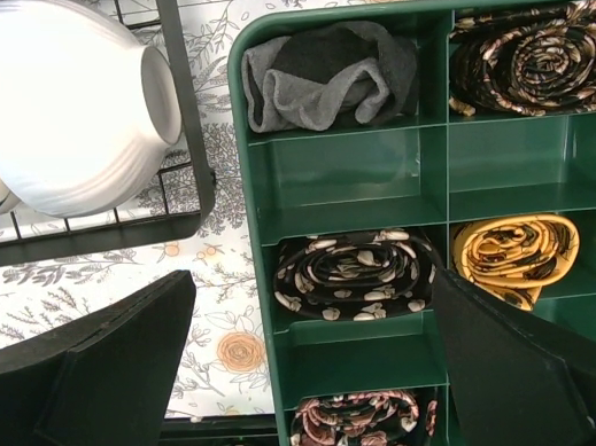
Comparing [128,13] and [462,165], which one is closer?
[128,13]

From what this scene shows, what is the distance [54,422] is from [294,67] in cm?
22.5

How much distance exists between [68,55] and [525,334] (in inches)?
8.58

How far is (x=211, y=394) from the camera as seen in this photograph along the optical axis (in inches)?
15.48

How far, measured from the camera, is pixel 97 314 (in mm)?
104

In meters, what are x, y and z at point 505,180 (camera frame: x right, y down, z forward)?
(0.155, -0.032, 0.329)

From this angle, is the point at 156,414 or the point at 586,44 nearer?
the point at 156,414

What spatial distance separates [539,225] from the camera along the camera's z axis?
0.948ft

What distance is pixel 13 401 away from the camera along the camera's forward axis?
0.064 m

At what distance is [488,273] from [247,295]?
0.182 metres

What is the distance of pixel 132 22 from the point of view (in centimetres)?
30.1

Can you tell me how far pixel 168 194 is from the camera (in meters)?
0.338

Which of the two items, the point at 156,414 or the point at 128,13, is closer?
the point at 156,414

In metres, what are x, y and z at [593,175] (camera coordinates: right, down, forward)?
(0.201, -0.032, 0.296)

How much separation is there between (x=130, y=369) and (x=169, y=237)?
18.1cm

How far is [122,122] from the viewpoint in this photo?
22.2 centimetres

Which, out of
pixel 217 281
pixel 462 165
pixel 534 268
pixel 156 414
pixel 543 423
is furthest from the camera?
pixel 217 281

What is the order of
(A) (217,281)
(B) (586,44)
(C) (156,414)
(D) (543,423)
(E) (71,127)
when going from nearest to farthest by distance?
(D) (543,423)
(C) (156,414)
(E) (71,127)
(B) (586,44)
(A) (217,281)

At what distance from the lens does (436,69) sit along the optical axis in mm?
253

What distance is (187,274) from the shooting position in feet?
0.478

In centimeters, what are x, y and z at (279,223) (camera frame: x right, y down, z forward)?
(-1.2, 0.0, 30.4)

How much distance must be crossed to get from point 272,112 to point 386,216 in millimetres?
100

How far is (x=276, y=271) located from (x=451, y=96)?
155mm
